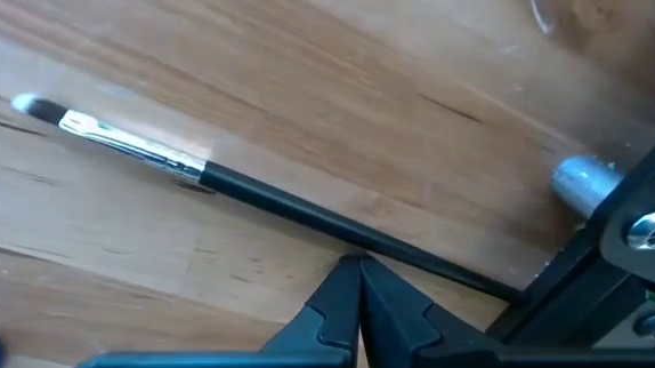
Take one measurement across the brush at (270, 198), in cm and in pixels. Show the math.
Physical size ≈ 14.3 cm
Edges: (13, 99), (521, 295)
Size in pixels = sqrt((521 - 13)^2 + (295 - 99)^2) = 544 px
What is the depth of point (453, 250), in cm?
10.8
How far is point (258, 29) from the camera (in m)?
0.074
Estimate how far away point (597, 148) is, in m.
0.094
